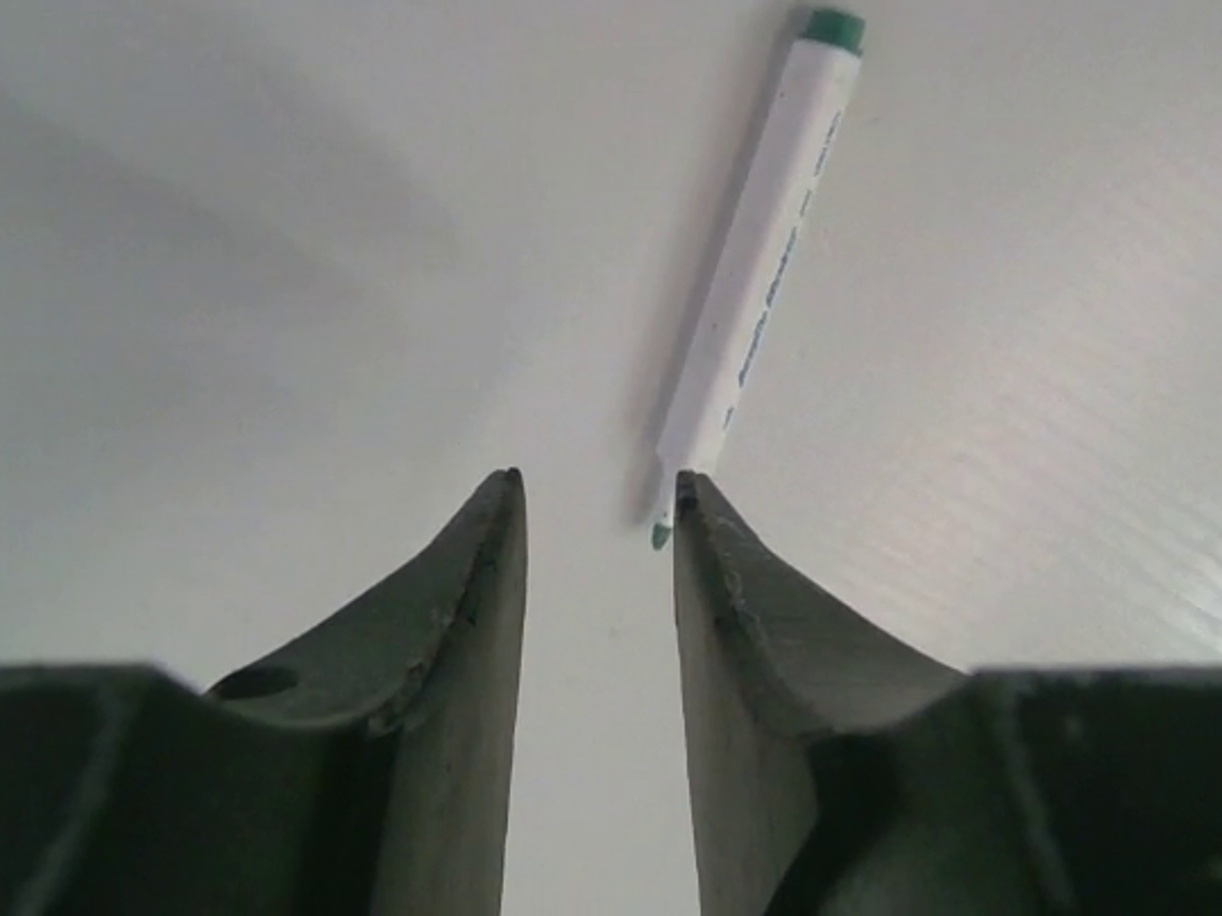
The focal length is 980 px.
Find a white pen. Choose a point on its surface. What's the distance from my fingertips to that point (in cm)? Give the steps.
Where the fingertips would meet: at (599, 492), depth ≈ 14.9 cm
White pen: at (821, 60), depth ≈ 17.5 cm
Ahead = object depth - fingertip depth = 17.5 - 14.9 = 2.6 cm
Right of the fingertips ≈ 4.0 cm
Down from the fingertips ≈ -7.4 cm
Distance = sqrt(ahead^2 + right^2 + down^2) = sqrt(2.6^2 + 4.0^2 + (-7.4)^2) = 8.8 cm
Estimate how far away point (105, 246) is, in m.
0.194
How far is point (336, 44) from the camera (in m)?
0.183
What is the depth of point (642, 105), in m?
0.185
